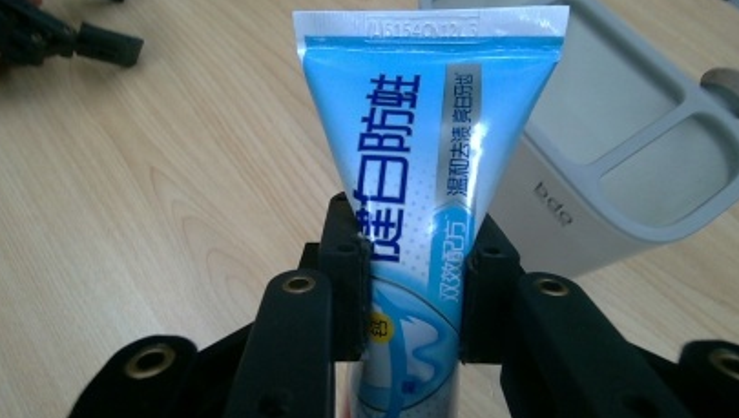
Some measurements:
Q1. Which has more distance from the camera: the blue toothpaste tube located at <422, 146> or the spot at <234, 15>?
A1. spot at <234, 15>

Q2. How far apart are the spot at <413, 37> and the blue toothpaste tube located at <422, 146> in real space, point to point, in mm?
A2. 25

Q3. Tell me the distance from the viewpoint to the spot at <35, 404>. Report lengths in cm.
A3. 21.6

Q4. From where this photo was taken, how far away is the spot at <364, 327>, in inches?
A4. 3.2

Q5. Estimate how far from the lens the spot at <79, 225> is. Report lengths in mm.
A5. 255

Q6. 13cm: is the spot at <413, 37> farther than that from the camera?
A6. No.

